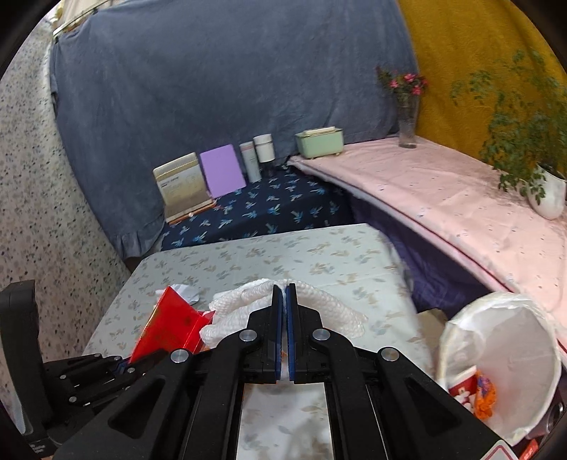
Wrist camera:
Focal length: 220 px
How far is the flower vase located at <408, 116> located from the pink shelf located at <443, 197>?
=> The Euclidean distance from the flower vase located at <408, 116> to the pink shelf located at <443, 197> measures 64.6cm.
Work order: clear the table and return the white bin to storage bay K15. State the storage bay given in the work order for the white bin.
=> The white bin goes to storage bay K15.
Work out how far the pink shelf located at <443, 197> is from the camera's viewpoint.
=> Seen from the camera, the pink shelf located at <443, 197> lies at a depth of 46.1cm.
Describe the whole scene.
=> A black robotic gripper reaches over a table covered with a pale patterned cloth, where a crumpled white cloth and a red item lie. Behind it, a few containers stand on a dark patterned surface in front of a grey-blue drape. On the right are a pink-covered ledge with plants and a white bin holding colourful packets.
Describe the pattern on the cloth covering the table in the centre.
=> A faded floral-like print
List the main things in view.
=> There is a black gripper, a cloth-covered table, a crumpled white cloth, a red item, several containers, a purple panel, plants, a white bin with packets, and grey-blue and yellow drapes.
